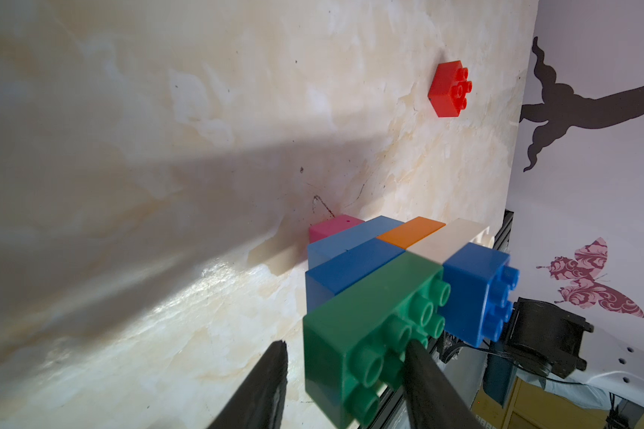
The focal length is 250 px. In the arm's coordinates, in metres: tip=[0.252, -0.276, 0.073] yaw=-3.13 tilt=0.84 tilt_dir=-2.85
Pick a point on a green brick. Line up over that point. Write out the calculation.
Green brick: at (360, 328)
Going straight down, the gripper lands at: (341, 356)
Offset right in the image: about -0.005 m, after correcting for the viewing angle (in raw pixels, the point is right of the landing spot)
Offset up in the image: about 0.020 m
Image right, in the arm's axes = (cos(yaw), sin(yaw)) = (cos(-3.13), sin(-3.13)) = (-1.000, -0.012)
Image up, in the arm's axes = (-sin(yaw), cos(yaw)) = (0.012, -1.000)
Move = offset right * image right + offset up * image up = -0.005 * (-1.000, -0.012) + 0.020 * (0.012, -1.000) = (0.005, -0.020) m
Goal = tip + move = (0.252, -0.276) + (0.005, -0.020) = (0.257, -0.296) m
Length of the move = sqrt(0.005^2 + (-0.020)^2) = 0.021 m
Already lined up (within 0.02 m)? 0.021 >= 0.02, so no
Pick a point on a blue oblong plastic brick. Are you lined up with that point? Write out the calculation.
Blue oblong plastic brick: at (345, 269)
Going straight down, the gripper lands at: (341, 356)
Offset right in the image: about 0.016 m
Offset up in the image: about 0.024 m
Image right, in the arm's axes = (cos(yaw), sin(yaw)) = (cos(-3.13), sin(-3.13)) = (-1.000, -0.012)
Image up, in the arm's axes = (-sin(yaw), cos(yaw)) = (0.012, -1.000)
Move = offset right * image right + offset up * image up = 0.016 * (-1.000, -0.012) + 0.024 * (0.012, -1.000) = (-0.016, -0.024) m
Goal = tip + move = (0.252, -0.276) + (-0.016, -0.024) = (0.236, -0.300) m
Length of the move = sqrt((-0.016)^2 + (-0.024)^2) = 0.029 m
Lined up (within 0.02 m)? 0.029 >= 0.02, so no
